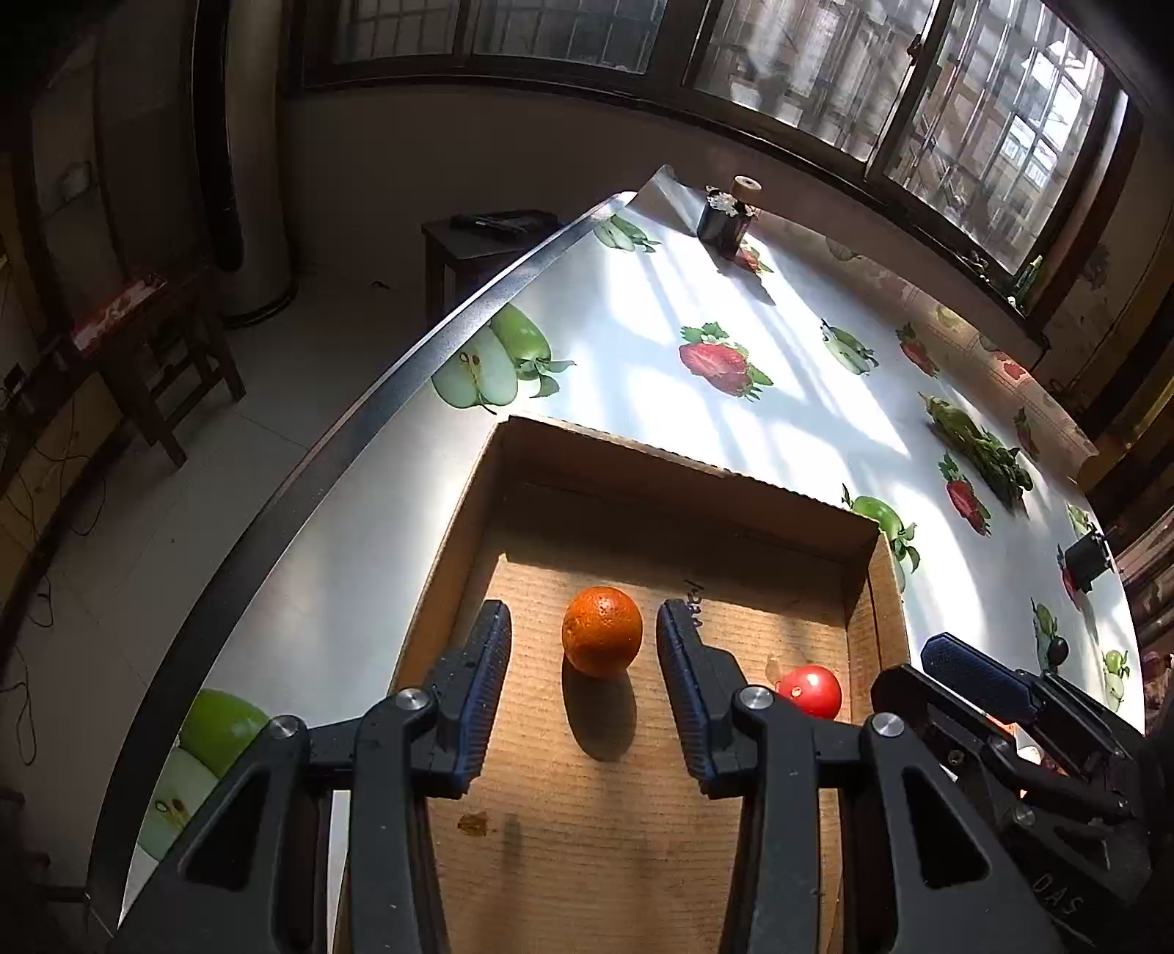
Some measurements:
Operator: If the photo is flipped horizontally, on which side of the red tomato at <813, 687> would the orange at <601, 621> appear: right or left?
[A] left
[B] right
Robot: [B]
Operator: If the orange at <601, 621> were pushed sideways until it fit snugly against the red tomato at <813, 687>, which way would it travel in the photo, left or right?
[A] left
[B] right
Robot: [B]
